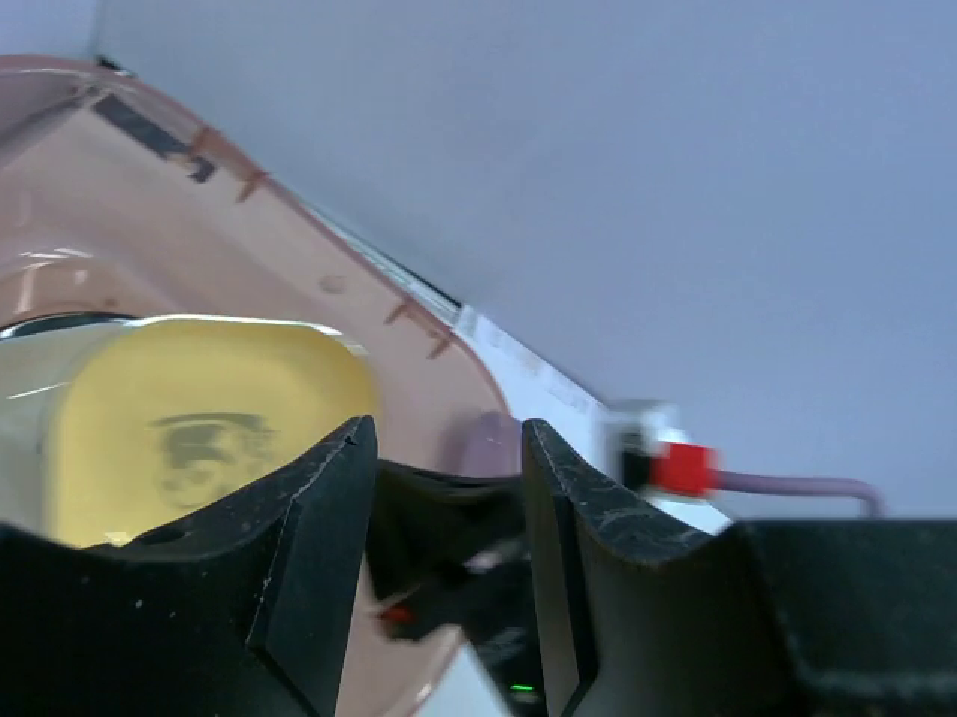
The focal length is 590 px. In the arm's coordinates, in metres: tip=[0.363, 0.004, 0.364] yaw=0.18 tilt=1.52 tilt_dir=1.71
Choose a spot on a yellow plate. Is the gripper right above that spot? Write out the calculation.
Yellow plate: at (195, 404)
Going straight down, the gripper lands at: (129, 635)
Error right in the picture ≈ -0.032 m (as if seen from straight overhead; perspective puts the point's pixel right of the landing spot)
Error up in the picture ≈ 0.078 m
Picture right, in the arm's axes = (cos(yaw), sin(yaw)) = (cos(0.18), sin(0.18)) = (0.984, 0.179)
Picture up, in the arm's axes = (-sin(yaw), cos(yaw)) = (-0.179, 0.984)
Move = error right * picture right + error up * picture up = -0.032 * (0.984, 0.179) + 0.078 * (-0.179, 0.984) = (-0.045, 0.071) m
Target = tip + move = (0.363, 0.004) + (-0.045, 0.071) = (0.318, 0.075) m
Distance to move = sqrt((-0.045)^2 + 0.071^2) = 0.084 m
Lined up (within 0.02 m)? 0.084 >= 0.02, so no
